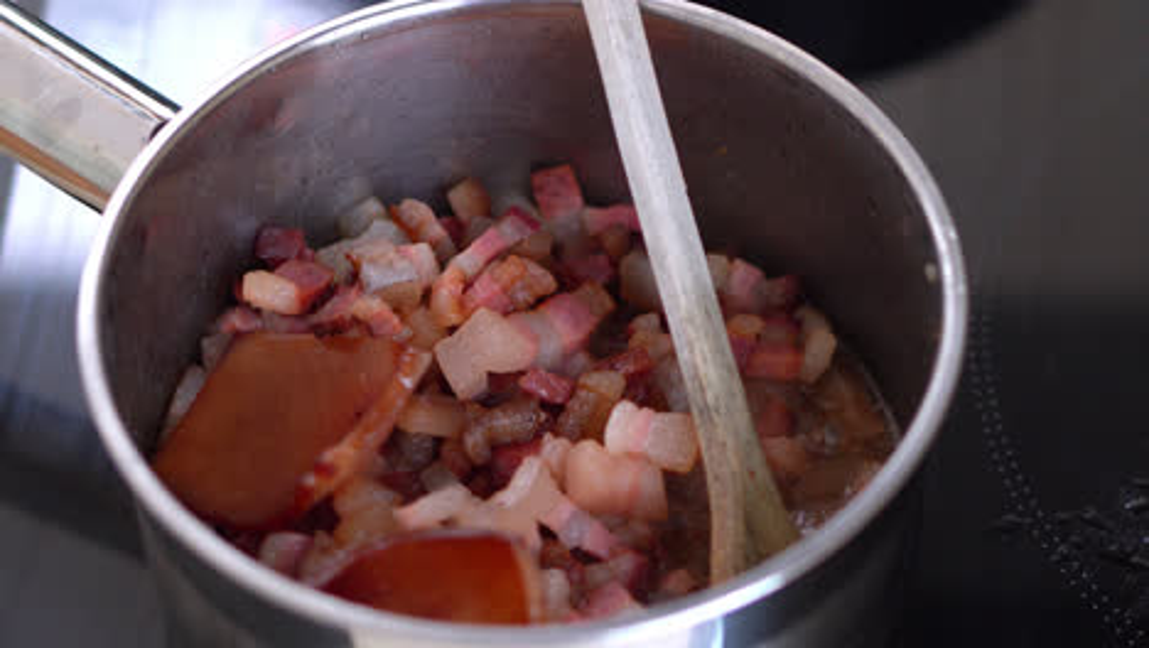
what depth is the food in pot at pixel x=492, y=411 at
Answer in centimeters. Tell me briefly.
Roughly 41.2 cm.

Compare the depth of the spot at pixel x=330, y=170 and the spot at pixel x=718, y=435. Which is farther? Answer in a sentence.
The spot at pixel x=330, y=170 is the farther one.

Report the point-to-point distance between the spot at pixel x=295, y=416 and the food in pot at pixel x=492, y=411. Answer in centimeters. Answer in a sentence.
I'd say 4.8 cm.

